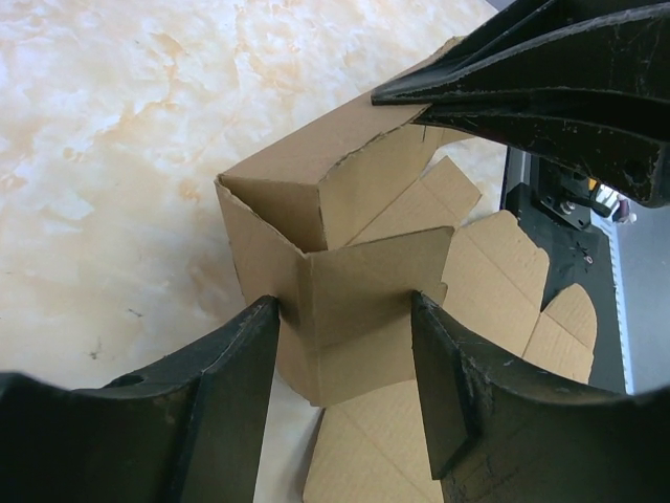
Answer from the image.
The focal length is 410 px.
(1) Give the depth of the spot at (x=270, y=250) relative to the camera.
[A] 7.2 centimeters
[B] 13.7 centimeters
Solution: B
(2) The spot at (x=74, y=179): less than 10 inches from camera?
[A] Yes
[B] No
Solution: A
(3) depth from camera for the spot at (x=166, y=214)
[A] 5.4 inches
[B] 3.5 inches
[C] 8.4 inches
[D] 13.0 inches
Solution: C
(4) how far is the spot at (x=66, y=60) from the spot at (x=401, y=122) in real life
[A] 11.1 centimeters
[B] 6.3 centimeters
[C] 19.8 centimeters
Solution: C
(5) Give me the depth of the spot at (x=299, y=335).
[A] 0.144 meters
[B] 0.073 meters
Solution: A
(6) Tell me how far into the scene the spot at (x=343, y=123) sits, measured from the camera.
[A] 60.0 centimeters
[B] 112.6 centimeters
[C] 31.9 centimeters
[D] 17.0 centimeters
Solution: D
